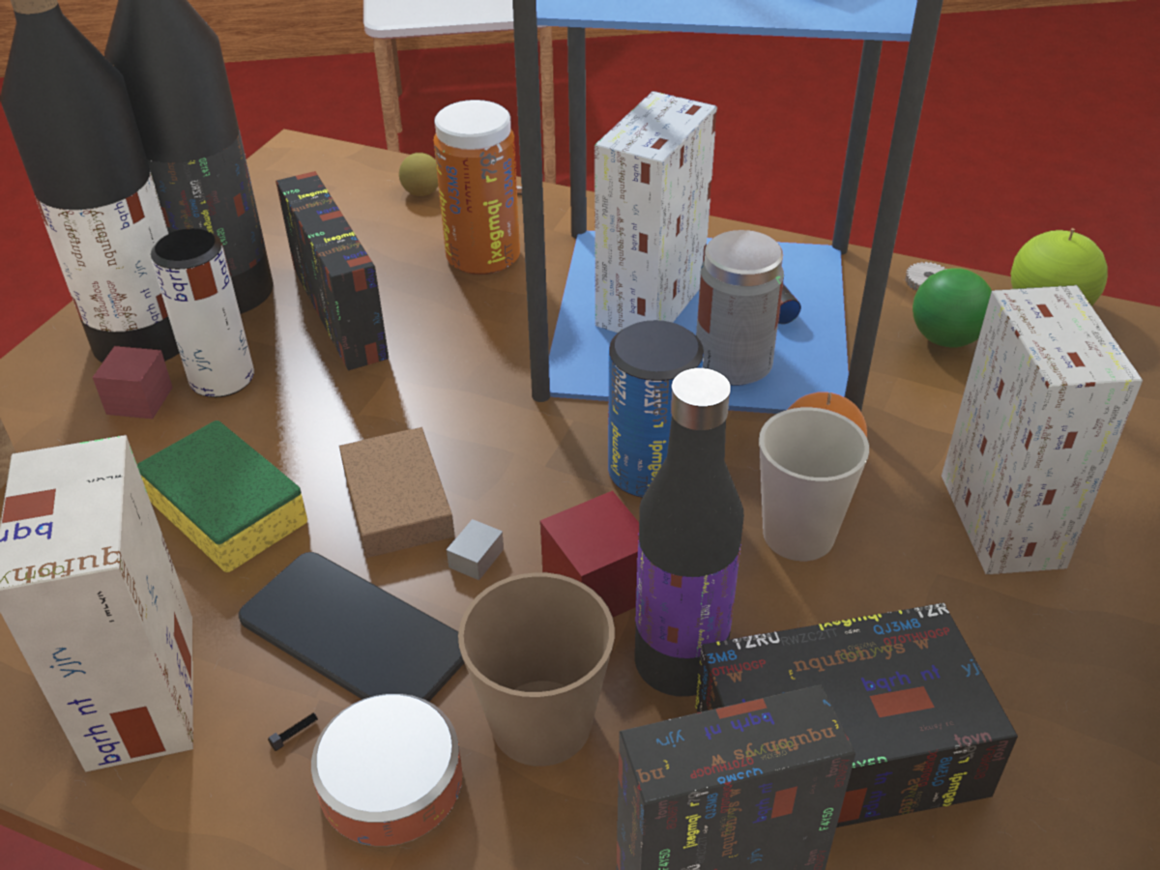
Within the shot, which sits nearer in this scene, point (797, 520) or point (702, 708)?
point (702, 708)

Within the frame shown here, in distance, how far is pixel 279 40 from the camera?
3.546 metres

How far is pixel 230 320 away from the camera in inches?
36.65

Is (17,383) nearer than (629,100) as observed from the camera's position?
Yes

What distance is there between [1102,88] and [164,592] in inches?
132.60

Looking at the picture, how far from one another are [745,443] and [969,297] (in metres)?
0.226

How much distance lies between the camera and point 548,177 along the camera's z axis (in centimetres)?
295.3

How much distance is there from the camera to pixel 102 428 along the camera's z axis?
0.943 m

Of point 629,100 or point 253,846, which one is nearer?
point 253,846

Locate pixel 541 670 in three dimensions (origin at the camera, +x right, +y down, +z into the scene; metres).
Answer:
(-0.024, 0.149, 0.748)

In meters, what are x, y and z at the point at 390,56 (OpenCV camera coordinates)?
(-0.497, -0.990, 3.082)

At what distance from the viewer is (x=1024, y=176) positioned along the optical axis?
9.910 ft

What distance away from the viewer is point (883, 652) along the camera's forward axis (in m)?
0.692

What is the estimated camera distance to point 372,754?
26.71 inches

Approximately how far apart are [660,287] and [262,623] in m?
0.418

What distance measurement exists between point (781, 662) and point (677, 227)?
41.1 cm

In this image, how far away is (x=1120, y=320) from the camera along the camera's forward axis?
103.5cm
